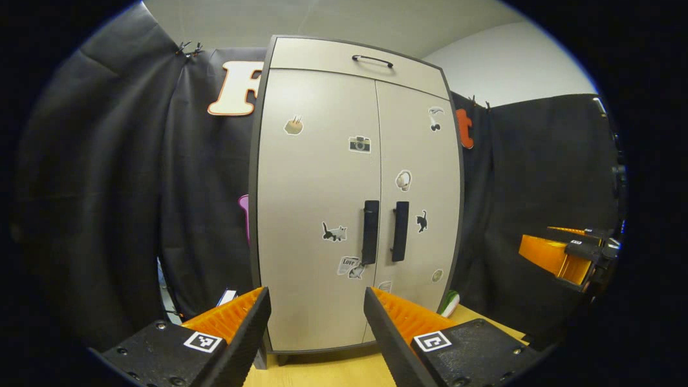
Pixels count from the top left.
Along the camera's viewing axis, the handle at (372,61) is 0.45 metres out.
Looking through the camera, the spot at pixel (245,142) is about 0.70 metres away.
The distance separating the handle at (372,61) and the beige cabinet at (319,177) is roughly 0.40 metres.
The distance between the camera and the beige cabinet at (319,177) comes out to 0.41 metres.
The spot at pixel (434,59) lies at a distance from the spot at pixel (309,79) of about 2.14 metres.
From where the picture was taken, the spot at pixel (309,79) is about 0.40 metres away.
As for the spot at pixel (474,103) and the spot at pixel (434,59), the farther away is the spot at pixel (434,59).
